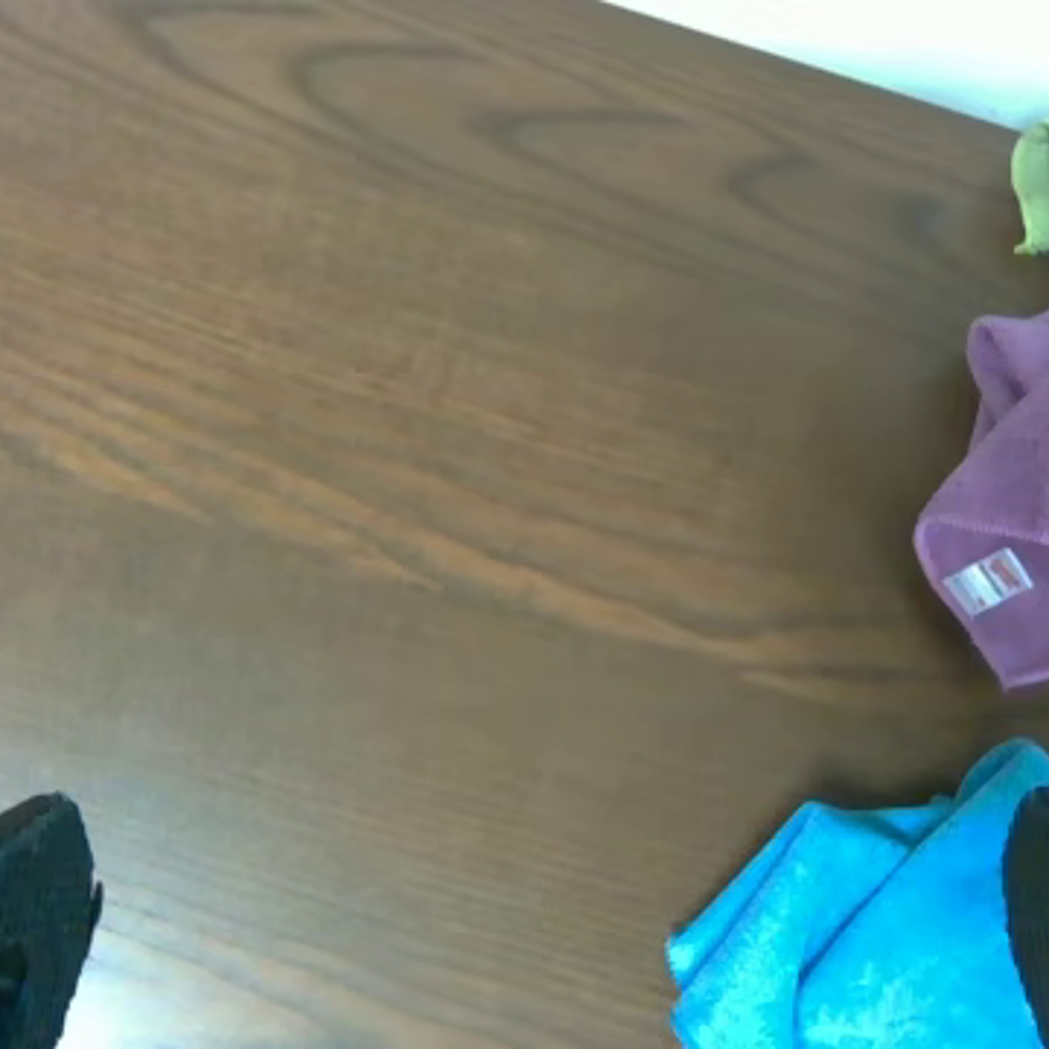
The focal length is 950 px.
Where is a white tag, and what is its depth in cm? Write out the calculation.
Position in the image: (992, 581)
Opposite edges: (954, 599), (1022, 565)
Size in the image = sqrt((1022 - 954)^2 + (599 - 565)^2) = 76 px
Actual size: about 3.2 cm
Depth = focal length * actual size / size in the image = 950 * 3.2 / 76 = 40.0 cm
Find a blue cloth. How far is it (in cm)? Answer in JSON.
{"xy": [843, 951], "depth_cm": 34.8}
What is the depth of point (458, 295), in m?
0.464
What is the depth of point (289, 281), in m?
0.456
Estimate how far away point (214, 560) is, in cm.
41.2
